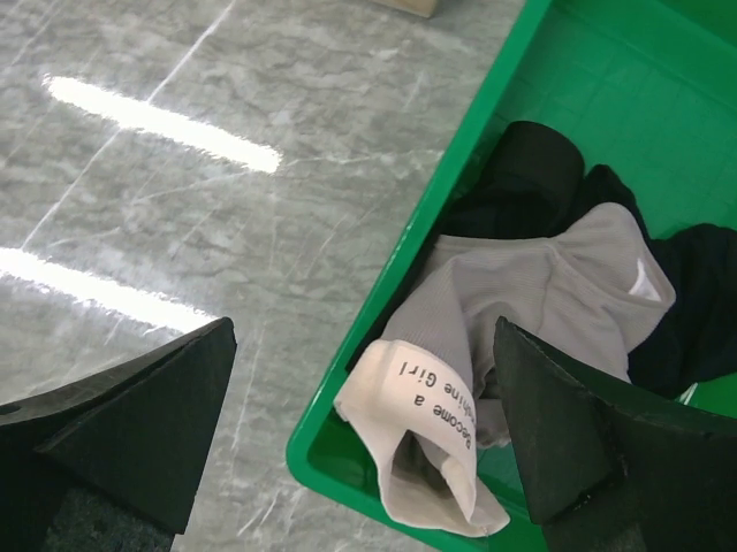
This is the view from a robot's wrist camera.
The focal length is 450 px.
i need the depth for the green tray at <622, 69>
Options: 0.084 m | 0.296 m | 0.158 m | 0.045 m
0.296 m
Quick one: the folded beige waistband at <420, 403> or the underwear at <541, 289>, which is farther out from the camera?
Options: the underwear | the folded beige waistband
the underwear
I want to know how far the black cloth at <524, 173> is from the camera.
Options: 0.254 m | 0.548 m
0.254 m
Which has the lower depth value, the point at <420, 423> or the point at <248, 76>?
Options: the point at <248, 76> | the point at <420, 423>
the point at <420, 423>
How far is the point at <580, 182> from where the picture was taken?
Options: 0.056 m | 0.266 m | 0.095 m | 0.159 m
0.266 m
